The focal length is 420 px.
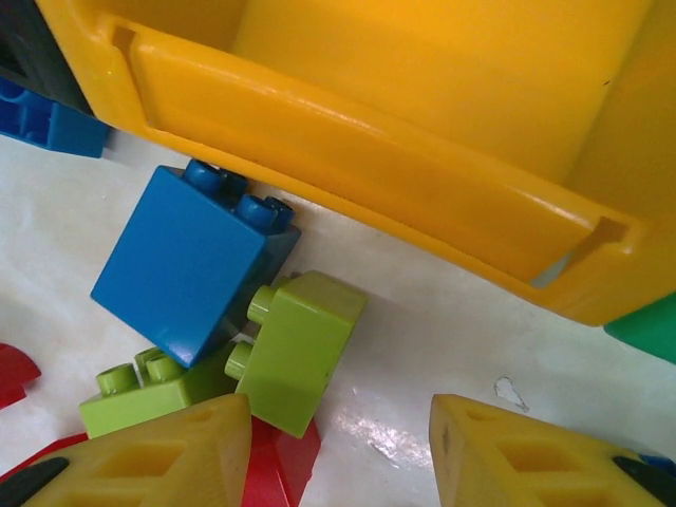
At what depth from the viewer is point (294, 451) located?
10.9 centimetres

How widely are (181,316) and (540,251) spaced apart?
3.17 inches

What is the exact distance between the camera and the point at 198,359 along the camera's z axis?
0.104 m

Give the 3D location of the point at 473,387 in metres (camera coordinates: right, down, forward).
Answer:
(0.040, 0.038, 0.121)

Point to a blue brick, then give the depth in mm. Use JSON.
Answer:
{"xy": [190, 264], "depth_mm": 98}

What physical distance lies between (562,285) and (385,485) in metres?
0.088

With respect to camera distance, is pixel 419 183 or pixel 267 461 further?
pixel 267 461

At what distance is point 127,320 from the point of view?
10.3 cm

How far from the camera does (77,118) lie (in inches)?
4.48

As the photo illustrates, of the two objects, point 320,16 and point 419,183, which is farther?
point 320,16

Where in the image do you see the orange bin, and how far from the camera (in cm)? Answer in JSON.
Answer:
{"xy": [349, 137], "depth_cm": 7.6}

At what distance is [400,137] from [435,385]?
0.079 m

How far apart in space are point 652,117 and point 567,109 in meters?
0.030

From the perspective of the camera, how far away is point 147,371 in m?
0.115

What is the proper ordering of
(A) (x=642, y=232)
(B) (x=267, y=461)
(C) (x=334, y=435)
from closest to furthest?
(A) (x=642, y=232) < (B) (x=267, y=461) < (C) (x=334, y=435)

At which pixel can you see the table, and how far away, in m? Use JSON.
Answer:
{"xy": [444, 338], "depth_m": 0.121}

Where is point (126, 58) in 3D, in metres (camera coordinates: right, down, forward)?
(-0.040, -0.037, 0.077)

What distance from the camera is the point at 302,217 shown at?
0.124 metres

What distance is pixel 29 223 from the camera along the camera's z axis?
0.140 meters

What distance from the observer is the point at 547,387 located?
0.117m
